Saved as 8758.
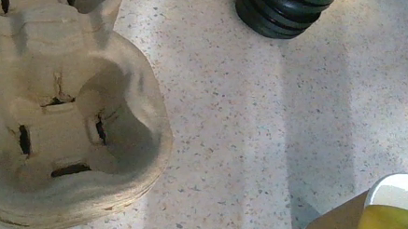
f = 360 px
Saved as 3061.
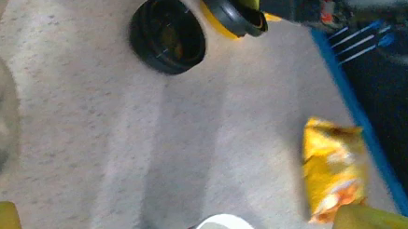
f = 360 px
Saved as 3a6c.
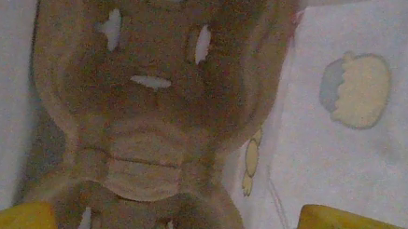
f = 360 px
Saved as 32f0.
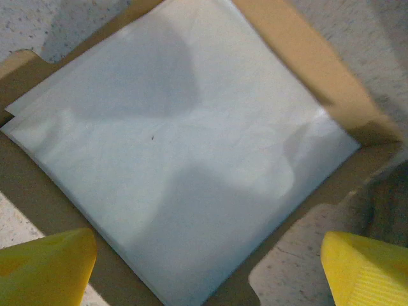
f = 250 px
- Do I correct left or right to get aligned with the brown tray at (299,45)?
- Right
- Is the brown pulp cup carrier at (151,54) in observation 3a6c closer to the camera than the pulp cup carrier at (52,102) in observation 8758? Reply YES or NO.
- YES
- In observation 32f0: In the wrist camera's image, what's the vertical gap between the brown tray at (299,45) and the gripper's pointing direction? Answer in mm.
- Up by 61 mm
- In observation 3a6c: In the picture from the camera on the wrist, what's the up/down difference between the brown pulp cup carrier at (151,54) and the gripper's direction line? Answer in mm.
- Up by 2 mm
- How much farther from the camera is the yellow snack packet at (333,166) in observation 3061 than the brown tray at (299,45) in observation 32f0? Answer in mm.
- 287 mm
